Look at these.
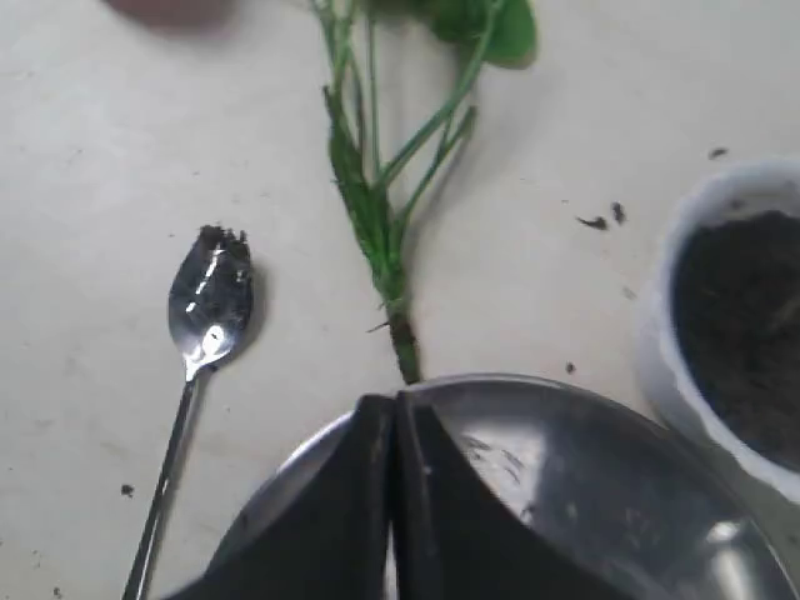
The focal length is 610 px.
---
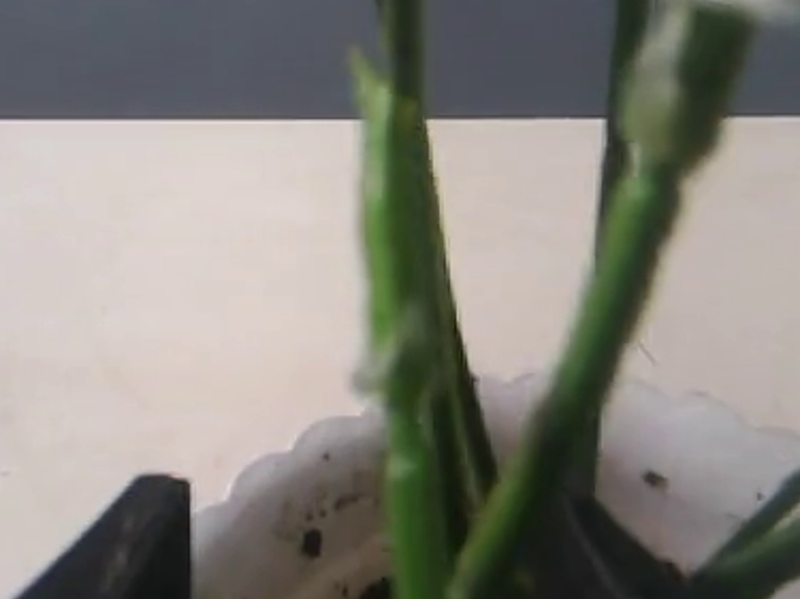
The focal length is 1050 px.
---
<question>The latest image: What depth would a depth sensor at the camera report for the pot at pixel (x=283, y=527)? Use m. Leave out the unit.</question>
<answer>0.184</answer>
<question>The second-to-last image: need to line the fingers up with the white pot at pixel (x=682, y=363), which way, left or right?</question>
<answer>right</answer>
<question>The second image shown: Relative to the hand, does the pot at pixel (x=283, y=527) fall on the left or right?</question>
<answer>left</answer>
